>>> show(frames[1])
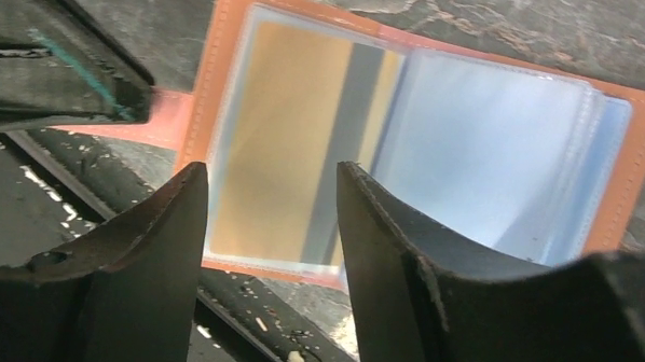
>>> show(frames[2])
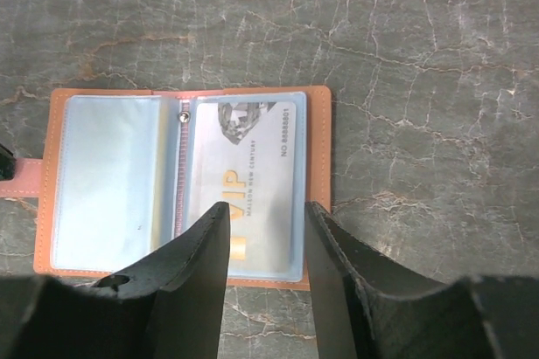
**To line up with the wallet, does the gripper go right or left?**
Left

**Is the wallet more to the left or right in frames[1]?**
Right

